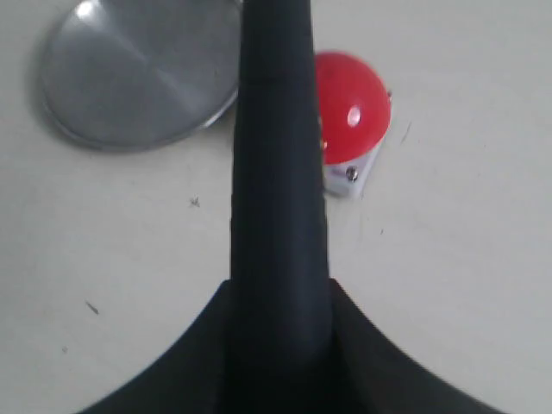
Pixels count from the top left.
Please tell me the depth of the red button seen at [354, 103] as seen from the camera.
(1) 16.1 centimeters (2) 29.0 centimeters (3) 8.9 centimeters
2

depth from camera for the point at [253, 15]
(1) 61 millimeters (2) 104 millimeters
2

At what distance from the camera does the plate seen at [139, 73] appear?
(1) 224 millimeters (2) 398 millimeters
2

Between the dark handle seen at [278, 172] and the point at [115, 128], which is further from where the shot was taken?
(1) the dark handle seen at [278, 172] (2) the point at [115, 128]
2

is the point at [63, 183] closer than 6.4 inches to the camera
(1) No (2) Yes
1

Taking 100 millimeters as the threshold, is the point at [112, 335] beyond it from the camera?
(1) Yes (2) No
1

